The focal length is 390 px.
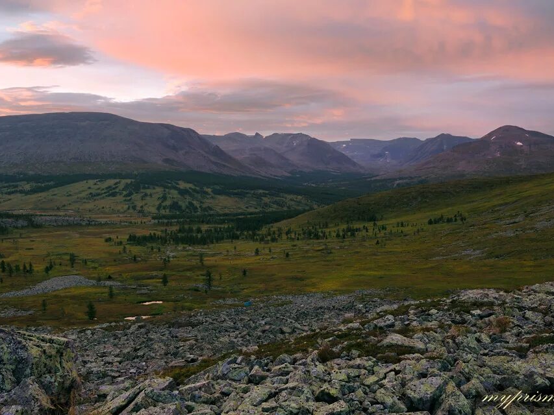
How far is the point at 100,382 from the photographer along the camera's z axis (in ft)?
109

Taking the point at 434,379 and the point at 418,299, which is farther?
the point at 418,299

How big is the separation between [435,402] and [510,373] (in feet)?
15.1

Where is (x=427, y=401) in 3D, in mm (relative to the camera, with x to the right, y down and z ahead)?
(6642, 8585, 17259)

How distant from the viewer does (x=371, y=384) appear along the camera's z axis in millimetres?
19892

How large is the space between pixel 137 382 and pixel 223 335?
860 inches

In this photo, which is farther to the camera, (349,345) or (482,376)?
(349,345)

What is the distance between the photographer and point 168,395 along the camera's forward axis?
20367 mm

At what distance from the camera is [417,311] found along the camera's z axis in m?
41.9

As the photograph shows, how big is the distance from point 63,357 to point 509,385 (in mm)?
24095

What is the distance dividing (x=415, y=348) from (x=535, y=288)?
29410 mm

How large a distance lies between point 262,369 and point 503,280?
190ft

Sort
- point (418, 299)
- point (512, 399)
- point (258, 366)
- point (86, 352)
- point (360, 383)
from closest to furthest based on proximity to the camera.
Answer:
point (512, 399)
point (360, 383)
point (258, 366)
point (86, 352)
point (418, 299)

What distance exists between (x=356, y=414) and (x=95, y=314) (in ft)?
212

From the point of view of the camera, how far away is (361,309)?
196 ft

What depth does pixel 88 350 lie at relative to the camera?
46.2 meters

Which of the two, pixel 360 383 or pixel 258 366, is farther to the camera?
pixel 258 366

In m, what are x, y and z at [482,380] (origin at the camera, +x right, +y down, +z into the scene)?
(9.77, 8.28, 18.62)

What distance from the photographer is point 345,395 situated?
61.9 ft

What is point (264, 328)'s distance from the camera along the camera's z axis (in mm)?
50264

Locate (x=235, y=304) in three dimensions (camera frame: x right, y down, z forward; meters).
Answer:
(-8.15, 19.04, 75.44)

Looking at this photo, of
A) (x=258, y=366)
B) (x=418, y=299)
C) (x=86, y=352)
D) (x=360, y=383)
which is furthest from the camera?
(x=418, y=299)

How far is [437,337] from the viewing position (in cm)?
2769
